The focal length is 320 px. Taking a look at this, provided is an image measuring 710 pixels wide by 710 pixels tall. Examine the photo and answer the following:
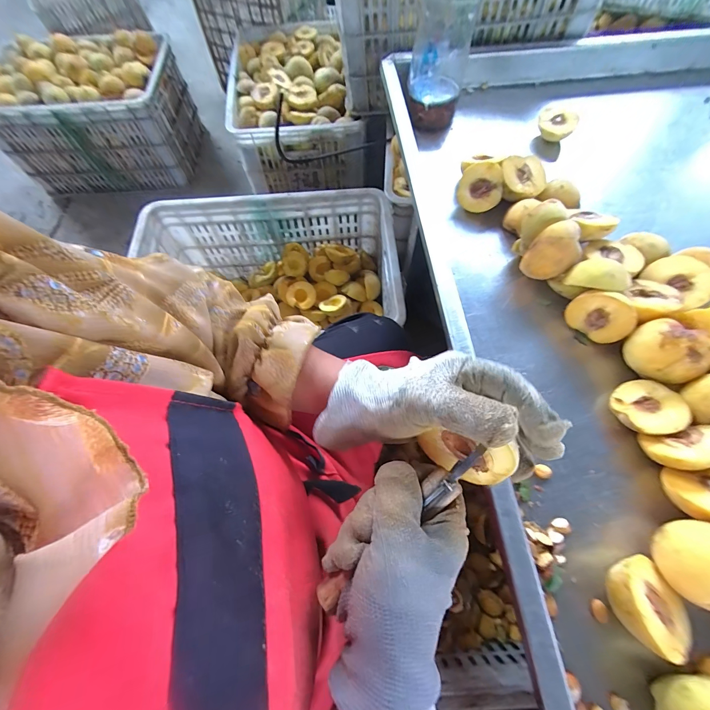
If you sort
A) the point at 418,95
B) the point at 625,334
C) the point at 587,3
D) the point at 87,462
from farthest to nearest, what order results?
the point at 587,3
the point at 418,95
the point at 625,334
the point at 87,462

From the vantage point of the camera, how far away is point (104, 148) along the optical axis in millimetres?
975

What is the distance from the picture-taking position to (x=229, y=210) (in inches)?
28.37

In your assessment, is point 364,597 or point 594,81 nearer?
point 364,597

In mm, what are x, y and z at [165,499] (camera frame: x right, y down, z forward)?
(-86, 66, 147)

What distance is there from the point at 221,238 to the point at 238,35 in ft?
2.804

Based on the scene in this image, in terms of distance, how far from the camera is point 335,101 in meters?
0.878

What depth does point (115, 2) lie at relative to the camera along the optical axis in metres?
1.201

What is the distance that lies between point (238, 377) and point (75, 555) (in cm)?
16.6

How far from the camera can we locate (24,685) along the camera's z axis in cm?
9.2

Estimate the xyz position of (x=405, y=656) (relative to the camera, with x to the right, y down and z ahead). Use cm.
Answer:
(2.6, 15.6, 16.7)

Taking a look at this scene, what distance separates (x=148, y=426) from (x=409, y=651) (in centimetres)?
17.6

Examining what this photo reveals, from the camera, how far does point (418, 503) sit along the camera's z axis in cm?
19.7

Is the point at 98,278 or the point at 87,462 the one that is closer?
the point at 87,462

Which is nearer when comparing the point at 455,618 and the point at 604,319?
the point at 604,319

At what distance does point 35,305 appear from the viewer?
13.6 centimetres

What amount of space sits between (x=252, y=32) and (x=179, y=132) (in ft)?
1.332

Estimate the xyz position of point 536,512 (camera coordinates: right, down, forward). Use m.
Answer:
(0.184, 0.160, 0.327)

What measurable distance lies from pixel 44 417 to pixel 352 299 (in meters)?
0.675

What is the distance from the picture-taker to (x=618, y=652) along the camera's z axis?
0.978ft

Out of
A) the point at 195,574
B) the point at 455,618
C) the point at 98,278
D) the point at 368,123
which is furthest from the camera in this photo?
the point at 368,123

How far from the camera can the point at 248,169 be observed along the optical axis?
3.011ft

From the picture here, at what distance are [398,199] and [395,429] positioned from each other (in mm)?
609
